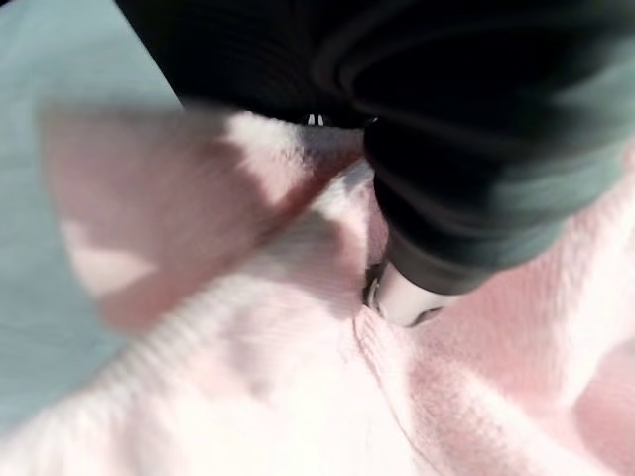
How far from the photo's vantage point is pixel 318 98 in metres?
0.132

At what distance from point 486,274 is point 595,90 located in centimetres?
5.0

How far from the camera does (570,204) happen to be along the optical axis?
62mm

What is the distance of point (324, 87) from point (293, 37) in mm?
75

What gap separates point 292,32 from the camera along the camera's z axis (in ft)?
0.401

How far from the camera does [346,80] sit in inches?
2.51

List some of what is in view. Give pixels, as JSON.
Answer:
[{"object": "cloth", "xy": [308, 367]}]

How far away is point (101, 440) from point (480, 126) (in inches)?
6.32

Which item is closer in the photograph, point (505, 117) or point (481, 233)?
point (505, 117)

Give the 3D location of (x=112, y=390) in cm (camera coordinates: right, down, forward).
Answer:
(-8.8, 5.6, 13.0)

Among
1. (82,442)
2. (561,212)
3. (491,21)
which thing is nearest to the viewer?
(491,21)

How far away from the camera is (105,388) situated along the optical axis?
130 mm

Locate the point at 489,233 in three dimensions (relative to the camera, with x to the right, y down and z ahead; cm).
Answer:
(3.6, -0.5, 6.8)

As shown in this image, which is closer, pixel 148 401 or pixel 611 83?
pixel 611 83

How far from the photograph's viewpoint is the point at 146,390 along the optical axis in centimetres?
13.3

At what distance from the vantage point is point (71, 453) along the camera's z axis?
0.109m

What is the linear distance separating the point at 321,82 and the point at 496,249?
0.055 m

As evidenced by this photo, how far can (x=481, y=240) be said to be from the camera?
0.072 meters
